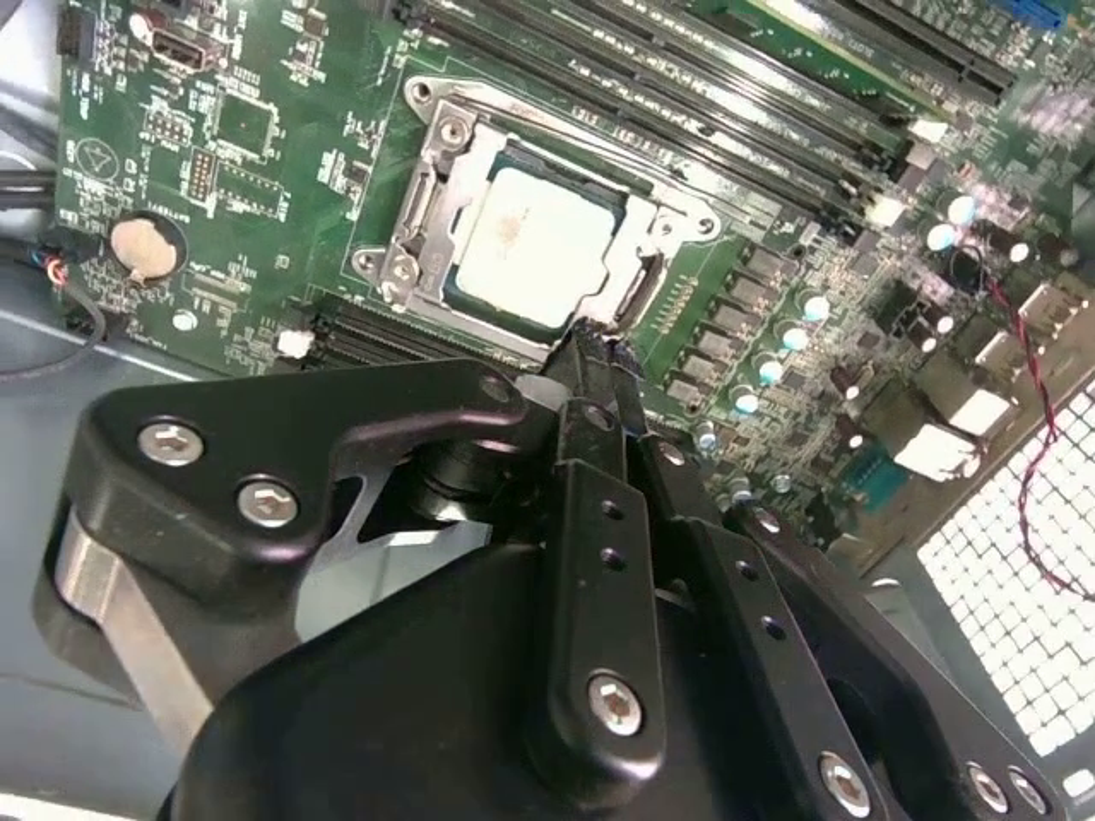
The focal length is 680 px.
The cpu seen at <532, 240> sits 21 cm from the camera.
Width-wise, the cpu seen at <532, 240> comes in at 5 cm.
